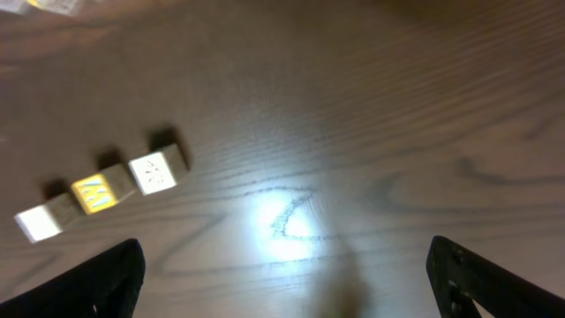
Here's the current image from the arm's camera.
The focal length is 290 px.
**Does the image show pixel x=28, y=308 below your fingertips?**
Yes.

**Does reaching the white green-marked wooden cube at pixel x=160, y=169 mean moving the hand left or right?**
Left.

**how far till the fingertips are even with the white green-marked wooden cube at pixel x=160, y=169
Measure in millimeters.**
Approximately 131mm.

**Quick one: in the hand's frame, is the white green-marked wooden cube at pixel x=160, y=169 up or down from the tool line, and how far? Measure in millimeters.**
32mm down.

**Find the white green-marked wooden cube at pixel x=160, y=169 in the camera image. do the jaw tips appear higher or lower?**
Lower.

